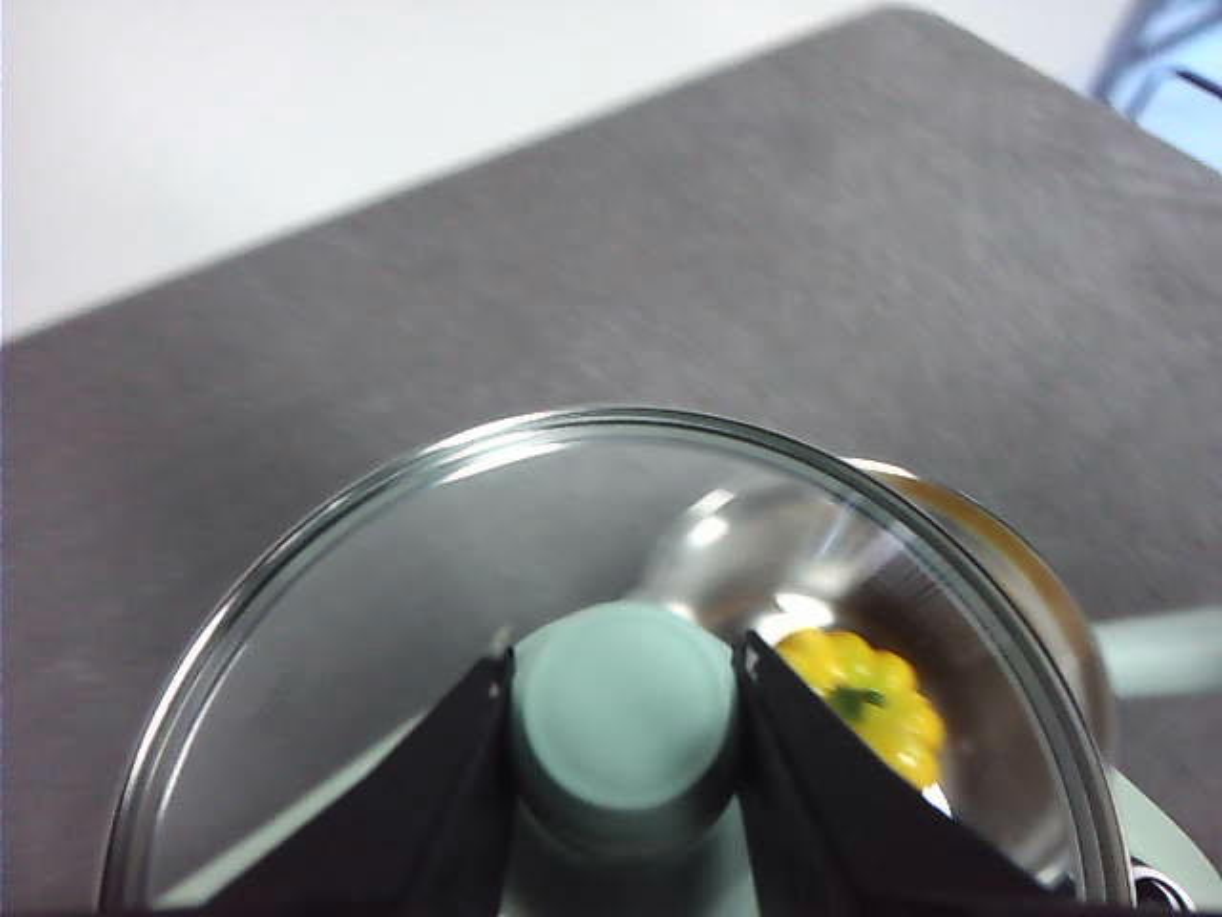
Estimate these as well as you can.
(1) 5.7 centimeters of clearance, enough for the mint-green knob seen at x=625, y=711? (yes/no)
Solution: yes
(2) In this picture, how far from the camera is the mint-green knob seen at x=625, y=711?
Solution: That's 107 millimeters.
